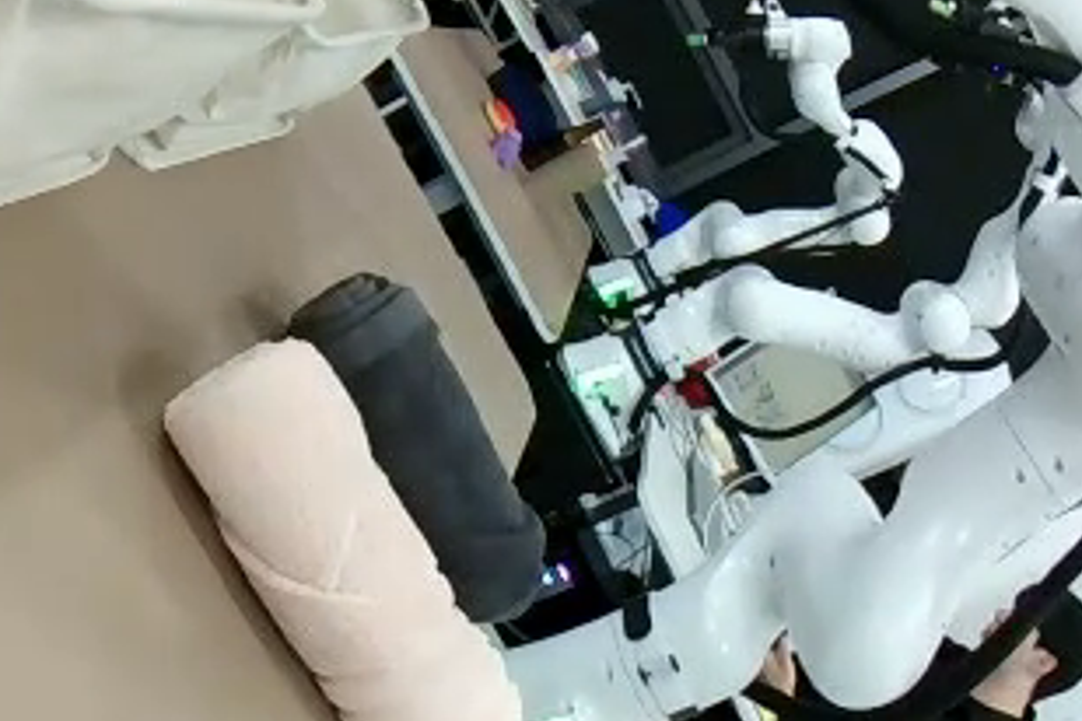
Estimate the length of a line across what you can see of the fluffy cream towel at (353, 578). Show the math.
True size ≈ 7.3 cm
Endpoints: (277, 623), (423, 538)
Size in the image = √((423 - 277)² + (623 - 538)²) = 169 px
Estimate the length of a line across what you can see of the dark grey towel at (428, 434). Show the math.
True size ≈ 20.6 cm
Endpoints: (337, 283), (530, 601)
Size in the image = √((530 - 337)² + (601 - 283)²) = 372 px
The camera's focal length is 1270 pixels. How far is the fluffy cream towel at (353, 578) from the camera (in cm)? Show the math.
Distance from the camera = focal length · true size / size in the image = 1270 · 7.3 / 169 = 54.9 cm
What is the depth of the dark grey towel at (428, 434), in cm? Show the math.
Distance from the camera = focal length · true size / size in the image = 1270 · 20.6 / 372 = 70.3 cm
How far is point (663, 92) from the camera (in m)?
4.470
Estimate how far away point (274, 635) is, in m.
0.546
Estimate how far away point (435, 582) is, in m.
0.558
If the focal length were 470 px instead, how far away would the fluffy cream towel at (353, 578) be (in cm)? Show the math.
Distance from the camera = focal length · true size / size in the image = 470 · 7.3 / 169 = 20.3 cm
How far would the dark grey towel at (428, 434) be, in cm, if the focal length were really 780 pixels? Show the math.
Distance from the camera = focal length · true size / size in the image = 780 · 20.6 / 372 = 43.2 cm
